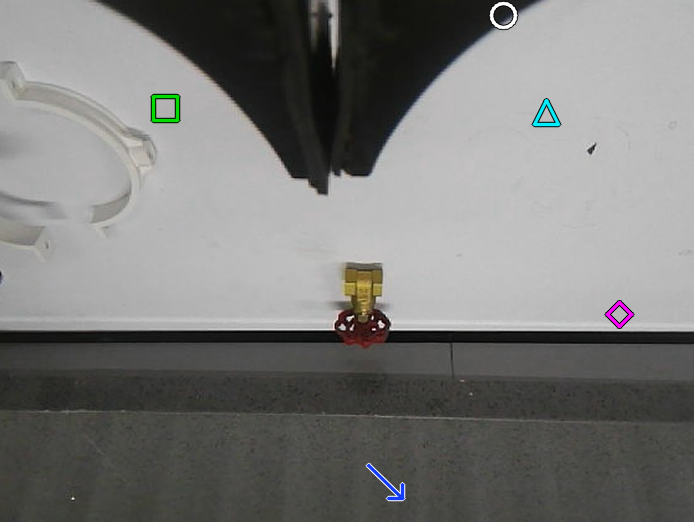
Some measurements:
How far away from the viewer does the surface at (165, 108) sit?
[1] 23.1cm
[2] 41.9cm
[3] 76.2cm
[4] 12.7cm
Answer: 2
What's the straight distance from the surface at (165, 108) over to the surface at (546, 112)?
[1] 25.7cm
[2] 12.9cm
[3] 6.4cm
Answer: 1
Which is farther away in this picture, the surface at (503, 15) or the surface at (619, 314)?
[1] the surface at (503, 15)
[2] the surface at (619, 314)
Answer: 2
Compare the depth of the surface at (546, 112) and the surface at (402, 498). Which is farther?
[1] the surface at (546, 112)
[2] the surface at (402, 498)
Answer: 2
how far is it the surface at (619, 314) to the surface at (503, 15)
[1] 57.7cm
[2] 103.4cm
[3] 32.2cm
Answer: 1
